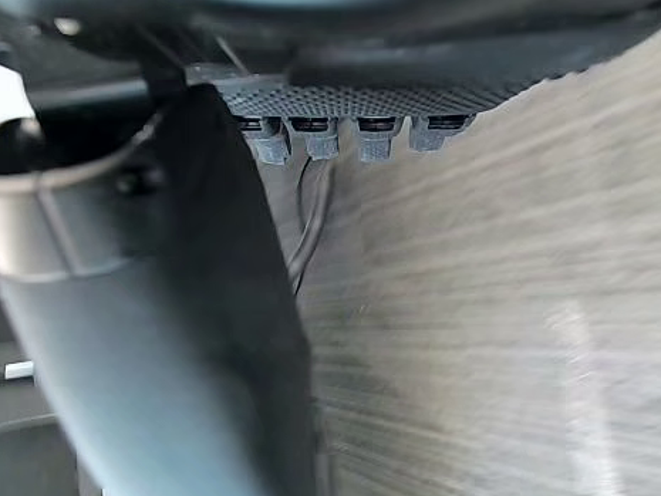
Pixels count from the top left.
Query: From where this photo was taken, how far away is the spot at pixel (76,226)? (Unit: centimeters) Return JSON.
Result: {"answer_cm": 5.2}
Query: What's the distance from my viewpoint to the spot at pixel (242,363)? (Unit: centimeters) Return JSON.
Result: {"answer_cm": 6.6}
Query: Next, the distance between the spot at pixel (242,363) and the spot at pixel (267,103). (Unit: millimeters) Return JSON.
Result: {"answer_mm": 54}
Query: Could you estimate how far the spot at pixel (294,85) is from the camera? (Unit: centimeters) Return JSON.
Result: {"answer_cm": 8.0}
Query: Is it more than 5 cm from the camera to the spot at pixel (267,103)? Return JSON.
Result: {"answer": true}
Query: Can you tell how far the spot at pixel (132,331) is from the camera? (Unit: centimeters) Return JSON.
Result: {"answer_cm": 5.8}
